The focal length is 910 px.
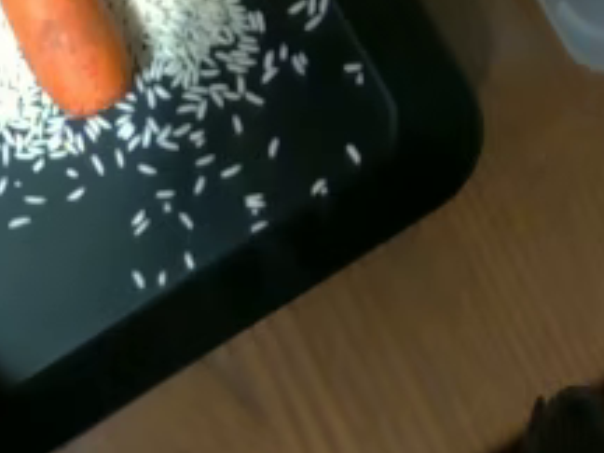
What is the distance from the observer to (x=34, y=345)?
0.960 feet

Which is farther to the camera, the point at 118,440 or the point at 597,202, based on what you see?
the point at 597,202

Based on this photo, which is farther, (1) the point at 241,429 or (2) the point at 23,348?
(1) the point at 241,429

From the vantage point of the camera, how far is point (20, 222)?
0.283m

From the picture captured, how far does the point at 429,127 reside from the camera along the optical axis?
0.989 feet

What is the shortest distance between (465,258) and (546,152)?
1.79 inches

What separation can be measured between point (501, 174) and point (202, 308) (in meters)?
0.113

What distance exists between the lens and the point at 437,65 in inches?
11.20

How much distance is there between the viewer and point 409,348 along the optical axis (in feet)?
1.091

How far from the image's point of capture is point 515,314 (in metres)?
0.341

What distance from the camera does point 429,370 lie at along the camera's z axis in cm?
33.6

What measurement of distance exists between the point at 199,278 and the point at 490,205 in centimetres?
10.3

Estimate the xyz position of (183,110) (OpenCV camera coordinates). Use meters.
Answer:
(-0.038, -0.037, 0.290)

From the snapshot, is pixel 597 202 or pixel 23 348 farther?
pixel 597 202

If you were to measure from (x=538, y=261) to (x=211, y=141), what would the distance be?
0.123 metres

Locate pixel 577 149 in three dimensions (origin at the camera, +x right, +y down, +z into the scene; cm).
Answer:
(9.1, -2.7, 33.5)

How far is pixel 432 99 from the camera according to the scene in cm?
29.4

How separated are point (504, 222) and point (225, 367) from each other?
4.24 inches

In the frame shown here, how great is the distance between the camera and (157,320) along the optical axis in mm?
295

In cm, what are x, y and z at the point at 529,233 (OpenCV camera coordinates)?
(7.5, 0.1, 33.6)

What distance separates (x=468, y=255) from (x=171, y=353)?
4.37 inches
